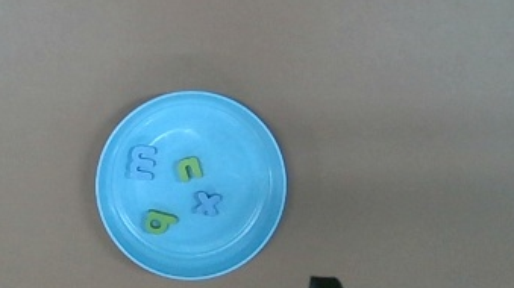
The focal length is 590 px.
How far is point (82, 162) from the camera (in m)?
0.636
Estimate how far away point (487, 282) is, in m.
0.661
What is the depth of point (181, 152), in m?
0.633
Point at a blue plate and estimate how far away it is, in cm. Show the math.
Pixel: (191, 187)
Edges: (123, 252), (257, 118)
Size in pixels = sqrt((257 - 123)^2 + (252 - 118)^2) = 190 px
Real size: about 20.0 cm
Depth = focal length * real size / size in pixels = 590 * 20.0 / 190 = 62.1 cm
